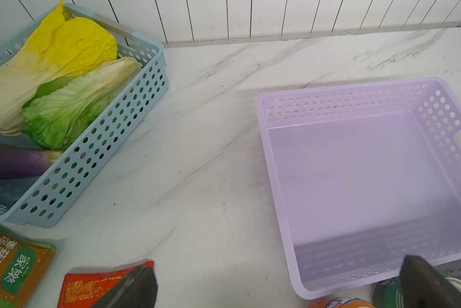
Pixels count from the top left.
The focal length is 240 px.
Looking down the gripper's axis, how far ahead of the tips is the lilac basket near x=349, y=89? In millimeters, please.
322 mm.
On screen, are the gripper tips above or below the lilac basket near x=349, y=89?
Below.
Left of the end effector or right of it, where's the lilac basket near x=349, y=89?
Right.
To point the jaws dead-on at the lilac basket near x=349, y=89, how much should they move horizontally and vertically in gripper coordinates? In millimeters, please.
138 mm right / 30 mm down.
